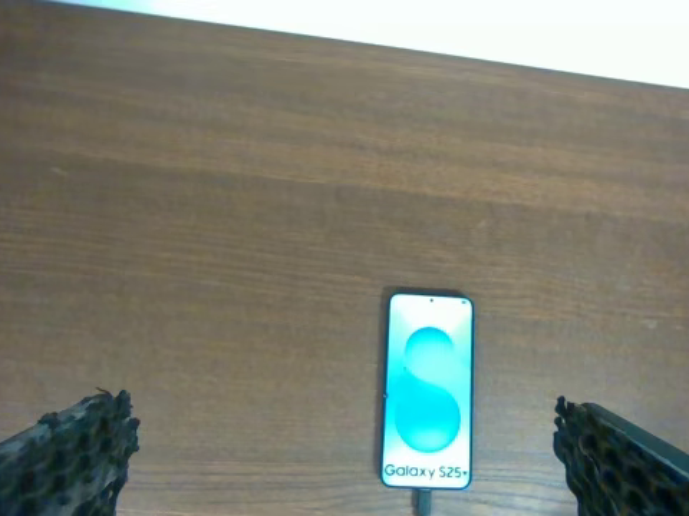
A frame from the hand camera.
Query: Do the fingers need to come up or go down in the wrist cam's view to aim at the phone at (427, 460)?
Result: down
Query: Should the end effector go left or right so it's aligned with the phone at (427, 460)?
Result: right
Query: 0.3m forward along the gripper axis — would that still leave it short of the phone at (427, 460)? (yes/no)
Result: no
